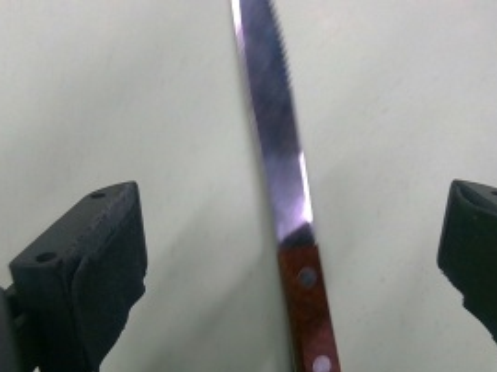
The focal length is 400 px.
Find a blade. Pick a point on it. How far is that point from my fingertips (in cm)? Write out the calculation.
Where the fingertips would meet: at (284, 203), depth: about 10.8 cm
Blade: at (256, 30), depth: about 13.4 cm
Ahead = object depth - fingertip depth = 13.4 - 10.8 = 2.6 cm
Right of the fingertips: about -0.8 cm
Down from the fingertips: about -5.9 cm
Straight-line distance = sqrt(ahead^2 + right^2 + down^2) = sqrt(2.6^2 + (-0.8)^2 + (-5.9)^2) = 6.5 cm
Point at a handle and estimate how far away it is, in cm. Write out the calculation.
Position in the image: (317, 363)
Edge pixels: (293, 349), (333, 342)
Size in the image = sqrt((333 - 293)^2 + (349 - 342)^2) = 41 px
Physical size: about 1.3 cm
Depth = focal length * physical size / size in the image = 400 * 1.3 / 41 = 12.7 cm
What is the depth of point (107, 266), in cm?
8.3
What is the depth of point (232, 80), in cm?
13.1
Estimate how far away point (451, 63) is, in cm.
15.1
